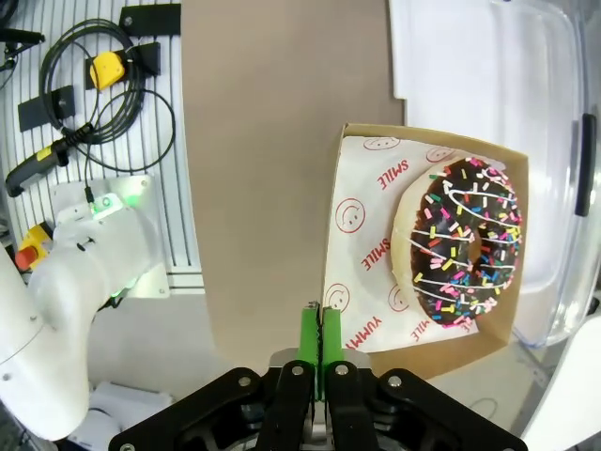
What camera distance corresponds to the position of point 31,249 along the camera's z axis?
514 mm

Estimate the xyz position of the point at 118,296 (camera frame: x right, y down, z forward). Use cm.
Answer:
(-36.2, 12.5, 60.1)

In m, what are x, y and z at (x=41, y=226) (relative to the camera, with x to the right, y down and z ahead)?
(-0.532, -0.014, 0.554)

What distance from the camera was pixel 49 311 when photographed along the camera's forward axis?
32.0 cm

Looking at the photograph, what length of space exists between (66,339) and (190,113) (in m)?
0.31

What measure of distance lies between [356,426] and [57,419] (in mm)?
356

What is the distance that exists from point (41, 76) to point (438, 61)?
670mm

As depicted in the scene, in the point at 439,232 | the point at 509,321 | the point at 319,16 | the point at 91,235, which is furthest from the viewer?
the point at 91,235

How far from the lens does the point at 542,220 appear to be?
0.44 metres

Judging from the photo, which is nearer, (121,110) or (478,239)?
(478,239)

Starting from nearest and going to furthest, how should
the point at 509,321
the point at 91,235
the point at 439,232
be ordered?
the point at 439,232
the point at 509,321
the point at 91,235

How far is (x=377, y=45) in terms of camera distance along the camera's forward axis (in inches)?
14.38

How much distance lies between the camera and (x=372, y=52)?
1.208ft

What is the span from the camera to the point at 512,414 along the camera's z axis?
1.92 meters

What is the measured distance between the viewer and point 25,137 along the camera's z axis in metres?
0.50

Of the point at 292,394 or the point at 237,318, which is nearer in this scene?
the point at 292,394

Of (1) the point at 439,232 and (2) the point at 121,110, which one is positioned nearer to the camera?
(1) the point at 439,232

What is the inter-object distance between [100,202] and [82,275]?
0.658ft

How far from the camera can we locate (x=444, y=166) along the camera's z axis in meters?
0.15

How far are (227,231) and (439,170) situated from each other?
0.33 m

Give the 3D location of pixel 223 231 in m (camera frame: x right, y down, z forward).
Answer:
(-0.101, -0.003, 0.438)

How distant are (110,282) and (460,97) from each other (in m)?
0.55

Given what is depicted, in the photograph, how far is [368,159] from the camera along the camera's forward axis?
15.4cm
